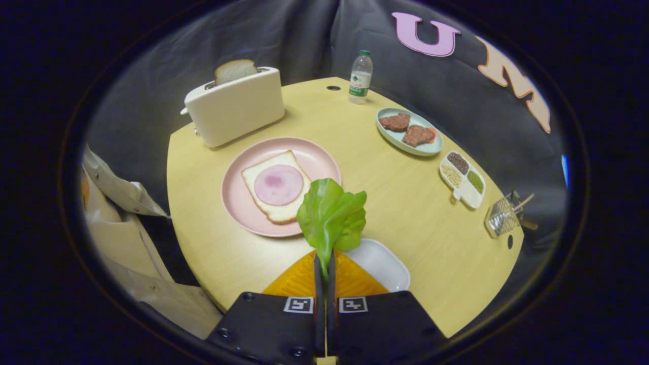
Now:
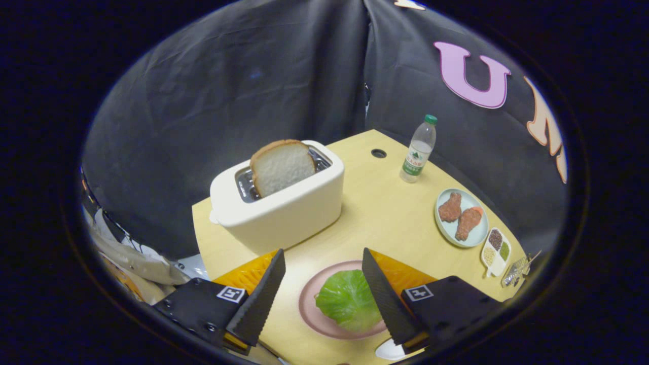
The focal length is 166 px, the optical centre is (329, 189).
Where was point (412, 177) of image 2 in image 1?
[358, 98]
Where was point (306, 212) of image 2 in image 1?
[248, 101]
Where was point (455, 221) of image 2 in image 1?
[402, 131]
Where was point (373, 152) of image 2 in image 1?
[329, 87]
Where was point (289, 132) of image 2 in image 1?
hidden
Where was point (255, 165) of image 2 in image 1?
[217, 72]
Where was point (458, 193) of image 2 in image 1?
[406, 114]
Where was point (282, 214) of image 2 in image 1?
[229, 99]
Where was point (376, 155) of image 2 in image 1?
[331, 89]
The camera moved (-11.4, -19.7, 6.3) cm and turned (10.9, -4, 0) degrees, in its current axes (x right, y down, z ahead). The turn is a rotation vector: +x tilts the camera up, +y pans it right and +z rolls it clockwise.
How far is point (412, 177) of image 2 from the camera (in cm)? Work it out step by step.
Match in image 1: (358, 98)
Lens distortion: too large to triangulate
Depth by eye ≈ 44.1 cm
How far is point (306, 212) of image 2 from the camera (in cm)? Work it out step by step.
Match in image 1: (248, 101)
Lens distortion: too large to triangulate
Depth by eye ≈ 25.7 cm
